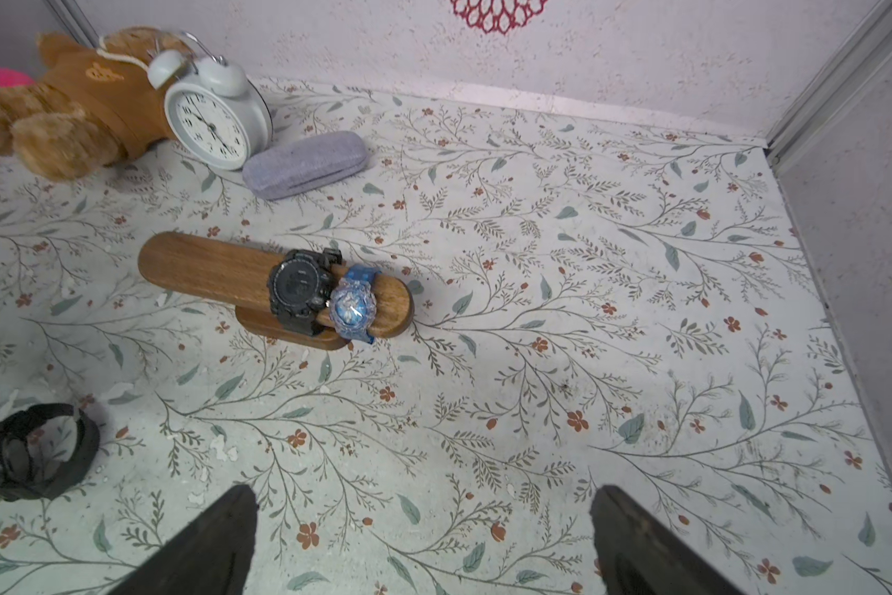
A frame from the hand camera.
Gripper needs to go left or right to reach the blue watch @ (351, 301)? Left, I think.
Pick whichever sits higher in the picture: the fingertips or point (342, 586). The fingertips are higher in the picture.
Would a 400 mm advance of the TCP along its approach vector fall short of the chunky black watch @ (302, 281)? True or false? False.
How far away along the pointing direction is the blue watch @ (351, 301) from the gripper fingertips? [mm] 188 mm or so.
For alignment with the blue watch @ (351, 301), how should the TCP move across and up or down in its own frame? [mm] The sideways and vertical offset from the gripper's axis to the blue watch @ (351, 301) is 61 mm left and 33 mm down.
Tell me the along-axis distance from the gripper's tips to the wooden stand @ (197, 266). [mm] Around 234 mm forward.
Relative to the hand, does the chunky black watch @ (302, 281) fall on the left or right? From what I can see, left.
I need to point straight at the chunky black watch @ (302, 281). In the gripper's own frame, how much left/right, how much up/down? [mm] It's 104 mm left and 24 mm down in the gripper's frame.
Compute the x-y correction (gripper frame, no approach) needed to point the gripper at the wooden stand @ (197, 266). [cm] The sideways and vertical offset from the gripper's axis to the wooden stand @ (197, 266) is 20.8 cm left and 2.3 cm down.
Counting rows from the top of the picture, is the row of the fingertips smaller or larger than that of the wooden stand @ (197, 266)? The row number is larger for the fingertips.
